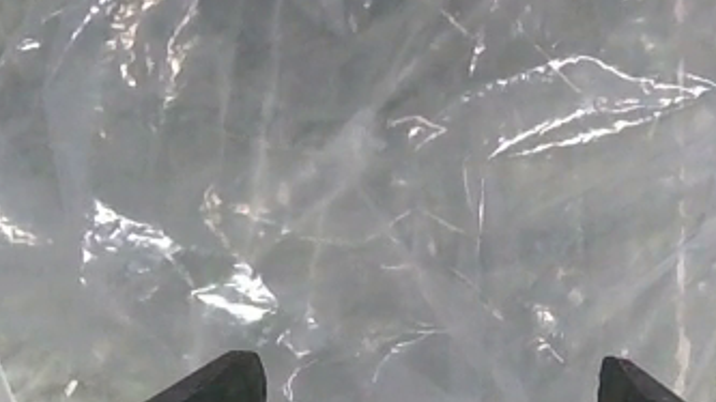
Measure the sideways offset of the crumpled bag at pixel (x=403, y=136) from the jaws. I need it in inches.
Left 0.8 in.

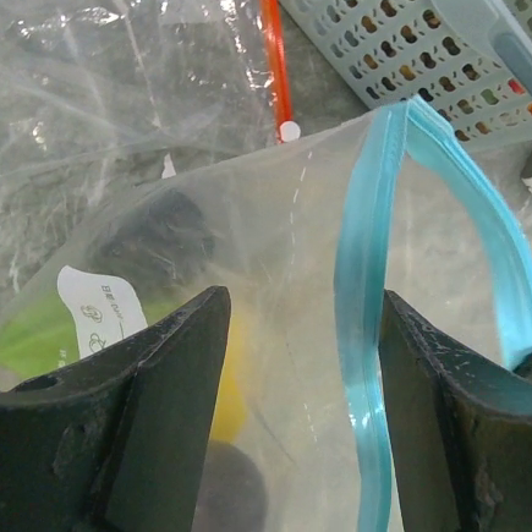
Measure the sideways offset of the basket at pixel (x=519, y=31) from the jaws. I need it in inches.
Right 4.3 in.

